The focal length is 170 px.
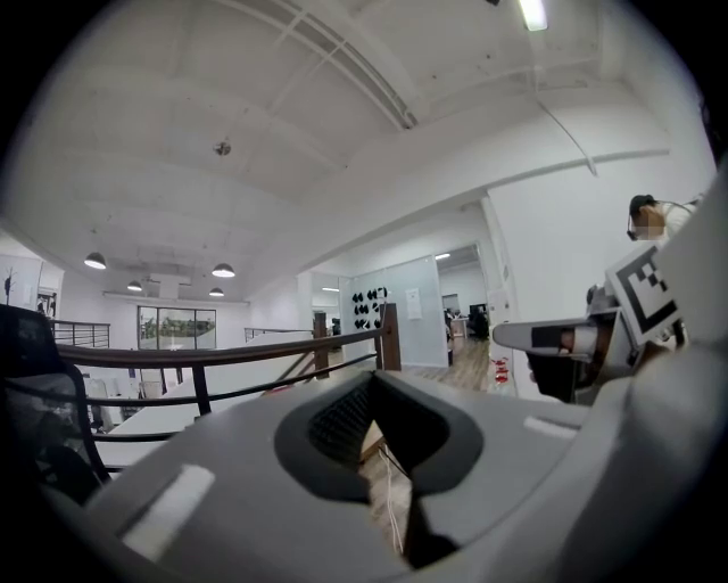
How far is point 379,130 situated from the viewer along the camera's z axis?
189.2 centimetres

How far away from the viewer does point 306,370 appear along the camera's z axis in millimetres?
2430

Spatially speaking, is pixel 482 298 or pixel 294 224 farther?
pixel 482 298

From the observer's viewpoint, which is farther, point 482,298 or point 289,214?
point 482,298

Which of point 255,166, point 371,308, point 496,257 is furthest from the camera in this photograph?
point 371,308

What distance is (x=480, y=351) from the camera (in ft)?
11.698

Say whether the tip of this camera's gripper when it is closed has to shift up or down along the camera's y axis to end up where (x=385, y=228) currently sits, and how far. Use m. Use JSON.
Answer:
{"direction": "up", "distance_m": 0.761}

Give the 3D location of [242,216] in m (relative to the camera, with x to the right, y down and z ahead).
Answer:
(-2.711, -1.584, 3.101)

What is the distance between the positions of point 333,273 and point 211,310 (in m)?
4.443

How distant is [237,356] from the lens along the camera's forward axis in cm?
69.2

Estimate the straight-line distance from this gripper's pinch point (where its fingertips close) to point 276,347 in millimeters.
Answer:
954

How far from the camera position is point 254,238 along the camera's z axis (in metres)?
3.945

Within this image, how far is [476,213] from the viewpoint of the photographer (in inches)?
112.36

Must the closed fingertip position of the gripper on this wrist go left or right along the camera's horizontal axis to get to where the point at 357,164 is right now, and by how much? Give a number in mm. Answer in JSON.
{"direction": "left", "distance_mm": 138}

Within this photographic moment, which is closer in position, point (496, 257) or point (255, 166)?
point (255, 166)

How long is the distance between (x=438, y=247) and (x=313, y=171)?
109.30 inches

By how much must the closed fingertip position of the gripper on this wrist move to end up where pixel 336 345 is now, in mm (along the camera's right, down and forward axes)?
(-229, 360, 1087)

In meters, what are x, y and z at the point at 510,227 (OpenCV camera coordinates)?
(1.162, -0.501, 1.095)

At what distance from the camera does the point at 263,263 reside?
427.8 centimetres

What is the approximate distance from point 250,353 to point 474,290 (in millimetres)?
5472

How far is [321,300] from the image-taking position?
4.505 m

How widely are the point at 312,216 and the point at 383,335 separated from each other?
2389 millimetres

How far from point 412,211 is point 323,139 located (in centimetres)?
177.4

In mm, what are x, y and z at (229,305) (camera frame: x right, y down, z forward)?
(-4607, 564, 4814)

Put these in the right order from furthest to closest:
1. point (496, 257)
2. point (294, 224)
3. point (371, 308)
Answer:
point (371, 308)
point (294, 224)
point (496, 257)

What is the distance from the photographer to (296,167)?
91.91 inches

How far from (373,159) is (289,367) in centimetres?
318.7
